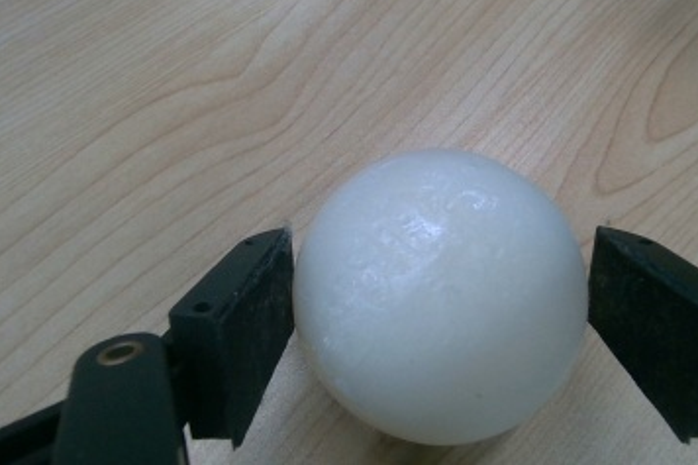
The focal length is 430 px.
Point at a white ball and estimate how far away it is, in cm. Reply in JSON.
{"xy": [440, 273], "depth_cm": 7.1}
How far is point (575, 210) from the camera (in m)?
0.132
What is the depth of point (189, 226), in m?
0.129
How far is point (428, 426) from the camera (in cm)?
8.5
